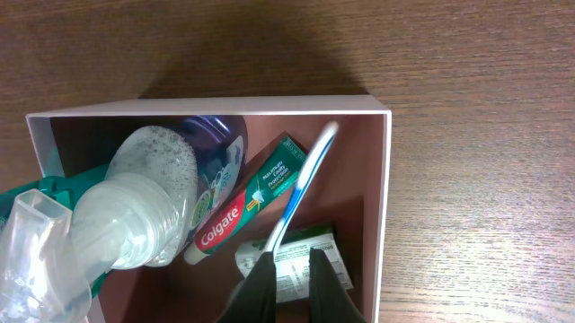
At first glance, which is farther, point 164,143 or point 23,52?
point 23,52

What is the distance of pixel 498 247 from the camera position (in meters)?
0.229

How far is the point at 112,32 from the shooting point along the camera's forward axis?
0.232 metres

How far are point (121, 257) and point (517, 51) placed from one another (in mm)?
257

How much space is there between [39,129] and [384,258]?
0.849 feet

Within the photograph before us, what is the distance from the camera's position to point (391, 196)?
0.759ft

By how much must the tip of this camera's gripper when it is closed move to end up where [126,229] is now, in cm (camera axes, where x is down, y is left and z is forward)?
(-0.6, 6.6, 2.6)

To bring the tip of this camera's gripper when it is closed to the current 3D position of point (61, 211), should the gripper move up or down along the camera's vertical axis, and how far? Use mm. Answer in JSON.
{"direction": "up", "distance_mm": 21}

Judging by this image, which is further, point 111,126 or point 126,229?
point 111,126

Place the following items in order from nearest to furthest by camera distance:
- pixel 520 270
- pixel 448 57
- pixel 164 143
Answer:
pixel 164 143
pixel 448 57
pixel 520 270

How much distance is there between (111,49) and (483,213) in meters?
0.323

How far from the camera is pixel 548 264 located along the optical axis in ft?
0.740

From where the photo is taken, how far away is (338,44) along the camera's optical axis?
0.206 meters

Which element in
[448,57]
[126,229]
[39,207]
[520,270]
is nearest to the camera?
[39,207]

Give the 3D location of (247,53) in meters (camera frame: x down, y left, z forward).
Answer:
(-0.080, 0.028, 0.218)

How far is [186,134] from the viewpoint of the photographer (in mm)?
150

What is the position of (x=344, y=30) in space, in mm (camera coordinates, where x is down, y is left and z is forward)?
(-91, -42, 203)

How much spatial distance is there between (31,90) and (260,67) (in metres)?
0.214

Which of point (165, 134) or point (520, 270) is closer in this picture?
point (165, 134)

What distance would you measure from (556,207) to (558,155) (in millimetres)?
40

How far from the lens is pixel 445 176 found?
220 millimetres

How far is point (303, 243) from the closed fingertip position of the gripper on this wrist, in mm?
136

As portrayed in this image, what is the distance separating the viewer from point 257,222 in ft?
0.838

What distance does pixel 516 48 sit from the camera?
18.9 centimetres

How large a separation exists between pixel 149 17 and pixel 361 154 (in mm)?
195

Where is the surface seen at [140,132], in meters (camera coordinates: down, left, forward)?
(-0.014, 0.071, 0.142)

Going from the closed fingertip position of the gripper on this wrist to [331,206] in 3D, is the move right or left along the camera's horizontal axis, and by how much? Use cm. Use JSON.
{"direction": "right", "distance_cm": 3.9}
